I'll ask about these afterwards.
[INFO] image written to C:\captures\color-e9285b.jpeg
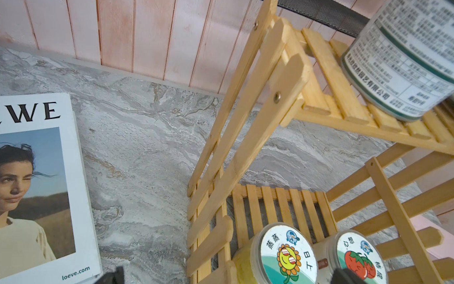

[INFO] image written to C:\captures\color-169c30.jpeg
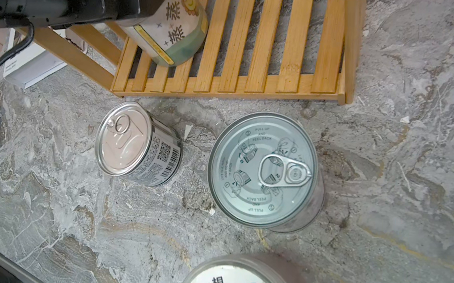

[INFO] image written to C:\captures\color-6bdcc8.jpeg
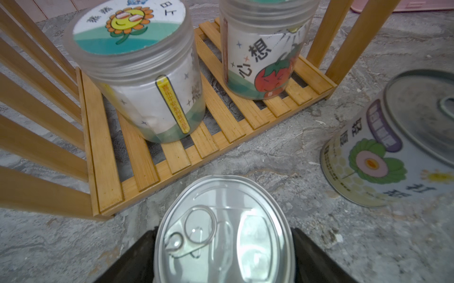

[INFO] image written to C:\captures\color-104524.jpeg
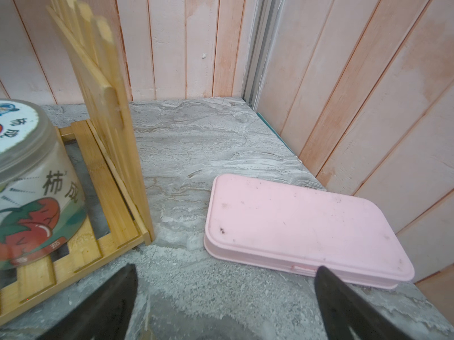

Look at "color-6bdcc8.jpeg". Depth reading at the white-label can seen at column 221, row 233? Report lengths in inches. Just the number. 3.4
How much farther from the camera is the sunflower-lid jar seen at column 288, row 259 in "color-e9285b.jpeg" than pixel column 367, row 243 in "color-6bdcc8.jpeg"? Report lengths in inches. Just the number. 4.5
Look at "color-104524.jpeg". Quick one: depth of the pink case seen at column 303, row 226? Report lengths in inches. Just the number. 7.9
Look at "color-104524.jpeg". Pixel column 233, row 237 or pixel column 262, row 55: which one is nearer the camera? pixel column 233, row 237
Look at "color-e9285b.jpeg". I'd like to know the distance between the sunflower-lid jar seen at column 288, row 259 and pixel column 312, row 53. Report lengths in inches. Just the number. 8.1
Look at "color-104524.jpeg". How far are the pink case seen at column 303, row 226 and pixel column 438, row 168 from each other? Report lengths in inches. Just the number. 6.7
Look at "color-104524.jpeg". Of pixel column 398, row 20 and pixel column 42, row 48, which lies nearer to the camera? pixel column 398, row 20
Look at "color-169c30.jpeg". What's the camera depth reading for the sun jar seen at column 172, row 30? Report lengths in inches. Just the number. 10.9
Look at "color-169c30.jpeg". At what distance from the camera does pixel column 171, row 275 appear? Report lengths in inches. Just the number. 10.7
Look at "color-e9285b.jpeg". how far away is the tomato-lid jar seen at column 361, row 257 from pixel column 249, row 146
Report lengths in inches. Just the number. 9.5
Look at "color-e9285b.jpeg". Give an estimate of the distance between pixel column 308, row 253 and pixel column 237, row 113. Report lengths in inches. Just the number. 7.4
